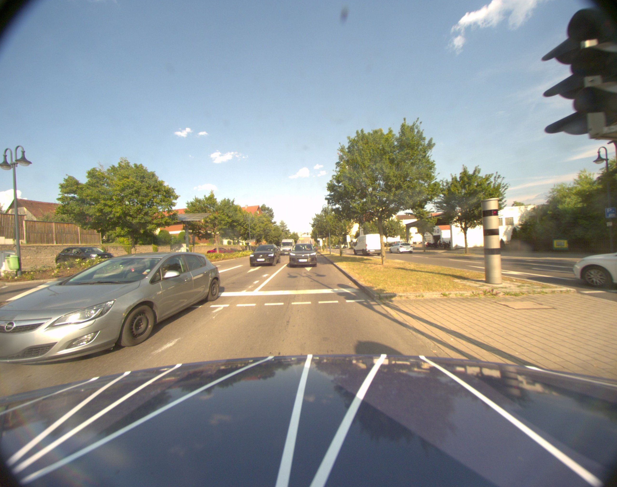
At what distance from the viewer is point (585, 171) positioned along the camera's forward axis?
23.6m

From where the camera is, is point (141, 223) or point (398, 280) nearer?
point (398, 280)

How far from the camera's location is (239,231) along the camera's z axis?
3640 cm

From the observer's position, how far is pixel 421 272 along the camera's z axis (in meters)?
10.4

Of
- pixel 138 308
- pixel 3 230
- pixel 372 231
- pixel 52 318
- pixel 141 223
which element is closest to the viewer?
pixel 52 318

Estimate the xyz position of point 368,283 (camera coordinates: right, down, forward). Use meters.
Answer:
(2.19, 1.47, 7.94)

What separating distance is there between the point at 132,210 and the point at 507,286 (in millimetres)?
20676

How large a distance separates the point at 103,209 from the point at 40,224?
17.1 metres

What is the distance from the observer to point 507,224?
1093 inches

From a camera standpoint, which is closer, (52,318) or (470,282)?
(52,318)

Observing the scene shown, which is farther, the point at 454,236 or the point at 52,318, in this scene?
the point at 454,236

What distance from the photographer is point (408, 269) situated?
11.4m

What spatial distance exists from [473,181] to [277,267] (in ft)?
61.1

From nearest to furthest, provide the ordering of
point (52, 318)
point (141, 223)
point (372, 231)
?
point (52, 318) < point (141, 223) < point (372, 231)

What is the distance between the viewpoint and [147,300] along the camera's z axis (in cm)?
375

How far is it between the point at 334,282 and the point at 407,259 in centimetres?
1301

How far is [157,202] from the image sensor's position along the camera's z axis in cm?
1646

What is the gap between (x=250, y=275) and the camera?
12176 millimetres

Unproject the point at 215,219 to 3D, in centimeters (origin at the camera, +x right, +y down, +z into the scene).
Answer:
(-1223, -318, 2877)

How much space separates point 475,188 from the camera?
60.8 ft

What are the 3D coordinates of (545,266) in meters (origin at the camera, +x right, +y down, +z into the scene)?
(12.80, 1.27, 11.66)

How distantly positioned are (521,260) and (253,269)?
18.5 m

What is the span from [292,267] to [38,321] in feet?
38.8
